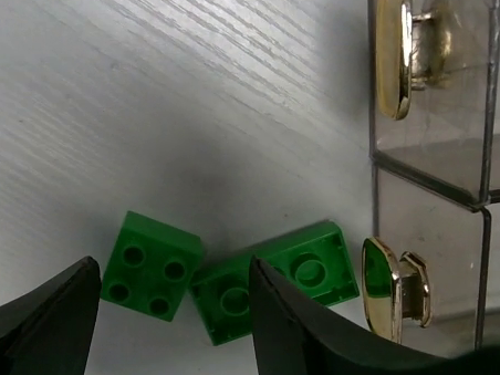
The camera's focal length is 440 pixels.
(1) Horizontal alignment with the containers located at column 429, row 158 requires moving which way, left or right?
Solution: right
